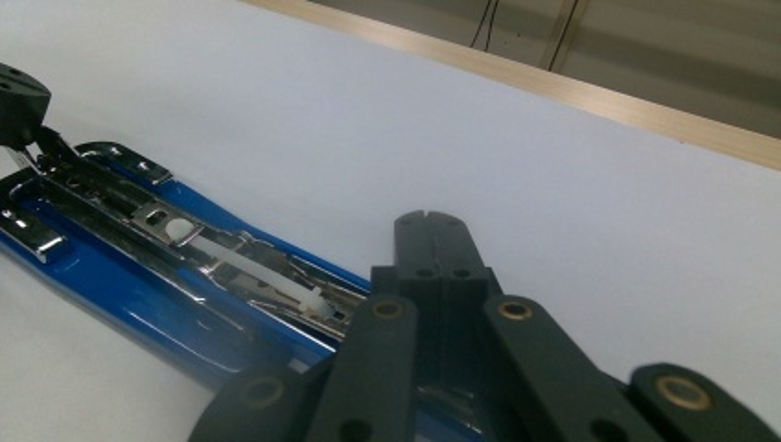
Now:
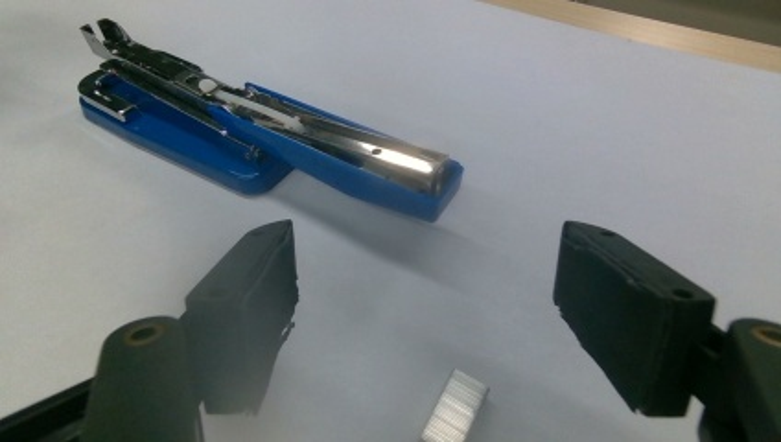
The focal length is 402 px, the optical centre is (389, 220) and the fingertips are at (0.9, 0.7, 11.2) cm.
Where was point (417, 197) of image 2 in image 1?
out of view
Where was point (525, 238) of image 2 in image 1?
out of view
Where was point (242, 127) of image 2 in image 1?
[229, 302]
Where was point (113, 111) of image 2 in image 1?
[29, 247]
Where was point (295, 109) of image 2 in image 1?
[312, 270]
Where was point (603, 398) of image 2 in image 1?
out of view
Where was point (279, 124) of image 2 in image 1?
[289, 299]
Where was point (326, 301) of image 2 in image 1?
out of view
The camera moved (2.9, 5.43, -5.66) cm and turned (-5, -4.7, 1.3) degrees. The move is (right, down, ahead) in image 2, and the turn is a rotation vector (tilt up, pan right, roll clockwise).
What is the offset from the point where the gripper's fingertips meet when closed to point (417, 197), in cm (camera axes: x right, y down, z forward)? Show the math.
Same point in image 1: out of view, so can't triangulate
Depth by eye ≈ 14.1 cm
Right of the camera = (x - centre x) × depth / focal length = (417 - 389) × 14.1 / 402 = 1.0 cm
Down from the camera = (y - centre y) × depth / focal length = (197 - 220) × 14.1 / 402 = -0.8 cm
Offset = (right, down, depth) - fingertips = (1.0, -0.8, 14.1) - (0.9, 0.7, 11.2) = (0.1, -1.5, 2.9) cm
Is that point where the fingertips would close? no
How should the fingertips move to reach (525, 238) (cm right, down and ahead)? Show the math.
Same point in image 1: out of view, so can't triangulate
Depth by eye ≈ 17.2 cm
Right of the camera = (x - centre x) × depth / focal length = (525 - 389) × 17.2 / 402 = 5.8 cm
Down from the camera = (y - centre y) × depth / focal length = (238 - 220) × 17.2 / 402 = 0.8 cm
Offset = (right, down, depth) - fingertips = (5.8, 0.8, 17.2) - (0.9, 0.7, 11.2) = (4.9, 0.1, 6.0) cm
Is that point where the fingertips would close? no
